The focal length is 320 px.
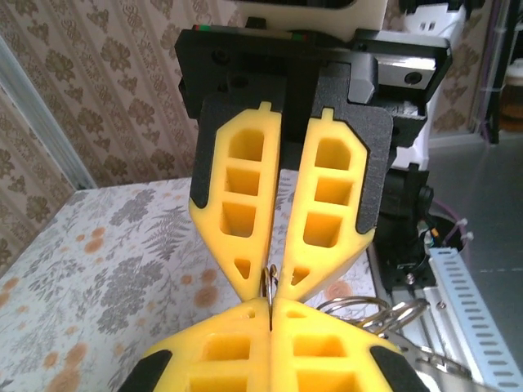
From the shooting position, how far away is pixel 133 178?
2.936 feet

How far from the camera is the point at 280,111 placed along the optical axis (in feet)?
0.34

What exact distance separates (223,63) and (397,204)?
0.36 metres

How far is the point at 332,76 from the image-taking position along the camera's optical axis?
0.10 meters

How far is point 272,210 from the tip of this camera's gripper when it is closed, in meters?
0.03

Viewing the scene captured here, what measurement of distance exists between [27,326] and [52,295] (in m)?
0.06

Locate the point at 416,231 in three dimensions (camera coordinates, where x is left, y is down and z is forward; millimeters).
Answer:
(-230, 53, 480)

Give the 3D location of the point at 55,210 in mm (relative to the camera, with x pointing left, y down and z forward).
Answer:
(543, 38, 820)

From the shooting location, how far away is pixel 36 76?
727 millimetres

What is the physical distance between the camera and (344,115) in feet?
0.33

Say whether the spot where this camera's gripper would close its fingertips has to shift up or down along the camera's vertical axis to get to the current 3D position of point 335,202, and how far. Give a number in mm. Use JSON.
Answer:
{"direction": "up", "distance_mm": 32}

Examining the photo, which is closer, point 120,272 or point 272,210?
point 272,210

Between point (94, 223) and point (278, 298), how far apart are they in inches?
29.05

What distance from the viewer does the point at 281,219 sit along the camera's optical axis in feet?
1.99

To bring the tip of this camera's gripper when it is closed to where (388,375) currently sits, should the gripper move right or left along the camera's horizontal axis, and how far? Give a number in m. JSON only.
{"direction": "right", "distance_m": 0.020}

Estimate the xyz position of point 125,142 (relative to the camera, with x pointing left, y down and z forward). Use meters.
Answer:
(0.358, -0.140, 0.822)

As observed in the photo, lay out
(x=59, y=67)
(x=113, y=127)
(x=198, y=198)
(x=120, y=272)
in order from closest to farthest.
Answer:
(x=198, y=198)
(x=120, y=272)
(x=59, y=67)
(x=113, y=127)

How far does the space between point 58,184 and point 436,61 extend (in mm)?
952

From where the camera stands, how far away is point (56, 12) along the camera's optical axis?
2.092 ft

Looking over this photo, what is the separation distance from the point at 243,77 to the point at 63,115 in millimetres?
850

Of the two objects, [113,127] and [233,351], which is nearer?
[233,351]

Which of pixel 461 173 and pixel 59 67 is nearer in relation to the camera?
pixel 461 173

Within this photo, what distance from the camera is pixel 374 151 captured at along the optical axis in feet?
0.33

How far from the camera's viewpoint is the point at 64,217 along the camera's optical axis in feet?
2.49

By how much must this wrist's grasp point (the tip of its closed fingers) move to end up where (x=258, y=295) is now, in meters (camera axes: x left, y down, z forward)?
(0.003, -0.005, 0.001)

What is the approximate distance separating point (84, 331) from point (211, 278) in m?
0.21

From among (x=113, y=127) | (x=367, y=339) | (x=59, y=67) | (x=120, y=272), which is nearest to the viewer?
(x=367, y=339)
